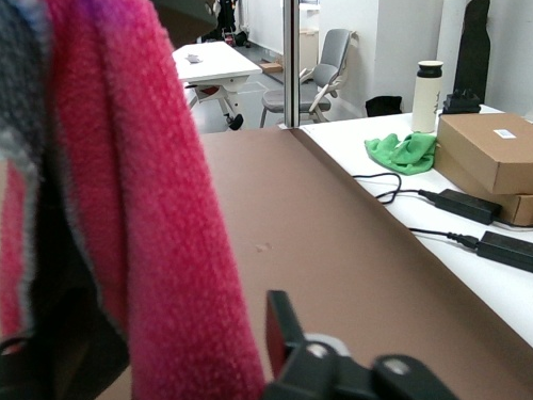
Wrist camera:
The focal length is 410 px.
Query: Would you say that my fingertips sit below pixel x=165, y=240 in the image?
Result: yes
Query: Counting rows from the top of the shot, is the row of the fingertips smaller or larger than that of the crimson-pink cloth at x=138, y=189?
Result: larger
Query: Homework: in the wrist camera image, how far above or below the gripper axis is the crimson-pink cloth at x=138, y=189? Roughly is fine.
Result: up by 6 cm
